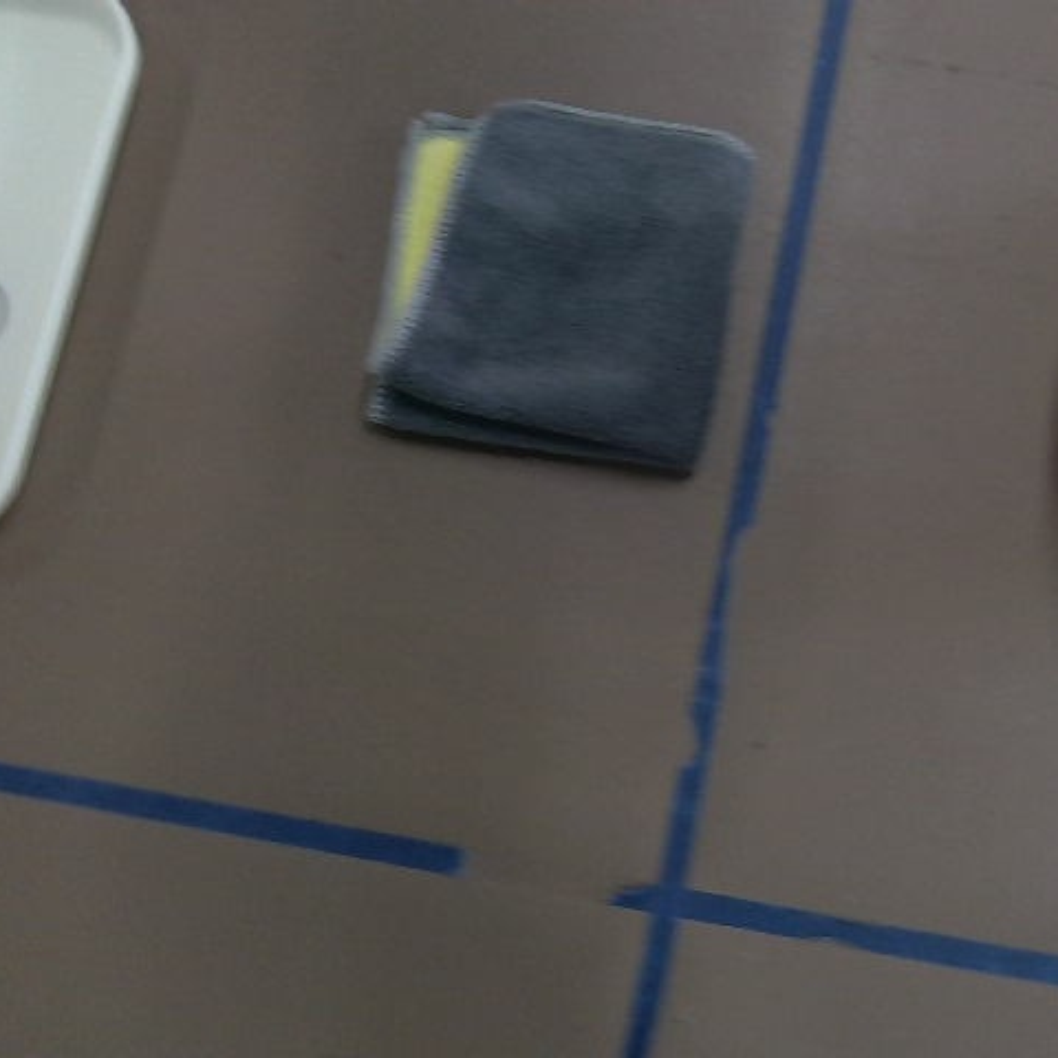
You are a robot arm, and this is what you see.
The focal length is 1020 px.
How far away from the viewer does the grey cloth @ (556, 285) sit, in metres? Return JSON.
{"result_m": 0.367}
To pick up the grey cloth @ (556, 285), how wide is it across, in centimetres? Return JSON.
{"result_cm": 12.6}
